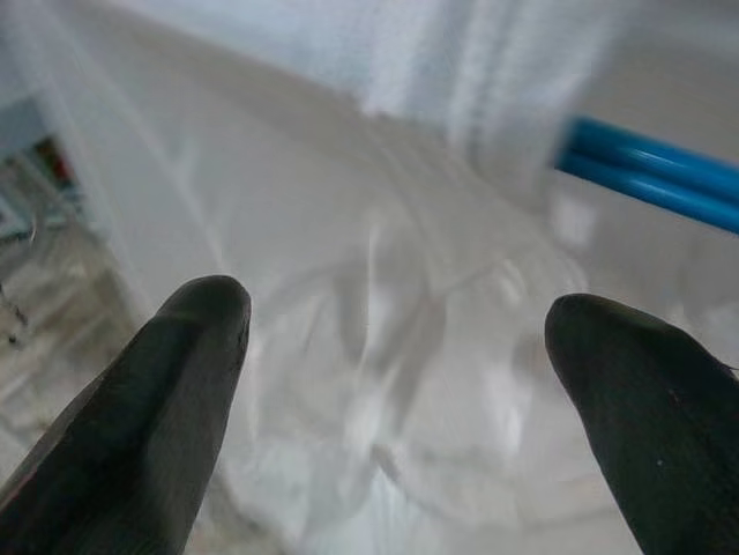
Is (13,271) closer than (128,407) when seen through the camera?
No

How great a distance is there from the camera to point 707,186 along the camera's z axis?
108mm

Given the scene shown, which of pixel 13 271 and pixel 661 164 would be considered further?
pixel 13 271

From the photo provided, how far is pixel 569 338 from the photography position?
9.6 centimetres

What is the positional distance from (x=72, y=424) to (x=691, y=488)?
8.0 centimetres

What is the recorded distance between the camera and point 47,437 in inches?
2.33

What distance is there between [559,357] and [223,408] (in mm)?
69

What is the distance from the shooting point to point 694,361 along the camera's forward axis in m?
0.070

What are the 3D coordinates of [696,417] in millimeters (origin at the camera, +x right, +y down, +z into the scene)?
(42, 18, 61)

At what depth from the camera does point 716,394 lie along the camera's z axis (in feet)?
0.209

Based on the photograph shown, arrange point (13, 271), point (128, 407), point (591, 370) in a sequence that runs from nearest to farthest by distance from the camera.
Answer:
point (128, 407) < point (591, 370) < point (13, 271)

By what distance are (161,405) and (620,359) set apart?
2.75 inches

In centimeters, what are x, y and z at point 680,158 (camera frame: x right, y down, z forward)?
(6.9, -2.6, 10.7)

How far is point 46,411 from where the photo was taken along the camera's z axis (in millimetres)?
931

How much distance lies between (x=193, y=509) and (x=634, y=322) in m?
0.078

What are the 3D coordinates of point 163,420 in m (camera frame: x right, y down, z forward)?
(-0.027, 0.018, 0.060)

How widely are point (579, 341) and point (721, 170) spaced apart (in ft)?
0.181

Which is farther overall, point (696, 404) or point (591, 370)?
point (591, 370)

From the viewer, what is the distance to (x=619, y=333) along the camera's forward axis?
79mm

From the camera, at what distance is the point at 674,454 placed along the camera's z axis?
64 millimetres

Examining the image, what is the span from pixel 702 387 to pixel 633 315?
1.9 cm

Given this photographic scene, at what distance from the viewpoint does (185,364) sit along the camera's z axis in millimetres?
67

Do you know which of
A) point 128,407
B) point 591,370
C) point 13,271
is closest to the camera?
point 128,407
